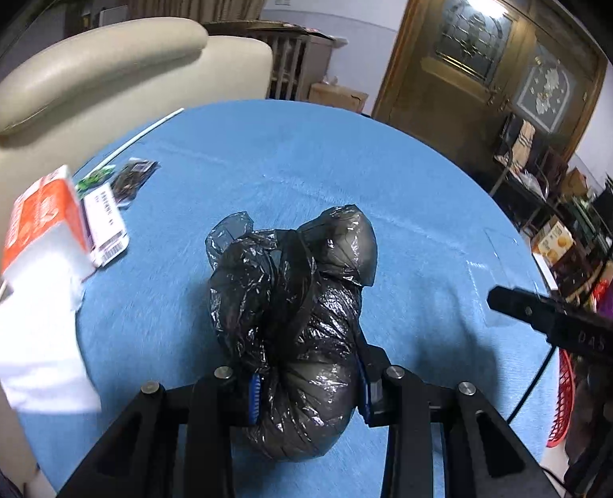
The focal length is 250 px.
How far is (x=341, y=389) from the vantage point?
0.076 m

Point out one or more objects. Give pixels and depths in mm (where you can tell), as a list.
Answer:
- crumpled black plastic bag [298, 310]: 90 mm
- round blue table [267, 158]: 336 mm
- white straw [142, 133]: 345 mm
- white labelled box [107, 222]: 188 mm
- dark wrapper [135, 178]: 250 mm
- cream armchair [107, 70]

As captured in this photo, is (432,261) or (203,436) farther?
(432,261)

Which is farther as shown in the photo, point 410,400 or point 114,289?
point 114,289

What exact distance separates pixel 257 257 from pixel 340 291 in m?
0.040

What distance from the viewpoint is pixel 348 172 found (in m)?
0.352

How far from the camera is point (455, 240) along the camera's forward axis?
302 mm

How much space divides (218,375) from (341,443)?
11.8 cm

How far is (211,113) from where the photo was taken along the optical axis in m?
0.437

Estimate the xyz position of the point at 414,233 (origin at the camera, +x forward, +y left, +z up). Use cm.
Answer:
(28.8, -13.6, 2.1)

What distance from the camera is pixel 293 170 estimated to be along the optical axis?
325 millimetres

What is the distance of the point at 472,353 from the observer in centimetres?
19.0

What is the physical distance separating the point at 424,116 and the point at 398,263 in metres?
2.478

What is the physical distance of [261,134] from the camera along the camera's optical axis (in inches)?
15.45

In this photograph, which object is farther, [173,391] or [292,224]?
[292,224]

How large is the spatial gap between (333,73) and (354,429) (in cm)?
266.4

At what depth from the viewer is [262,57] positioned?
24.48 inches

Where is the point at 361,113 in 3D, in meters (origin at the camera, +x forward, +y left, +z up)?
(2.220, -0.566, 1.408)
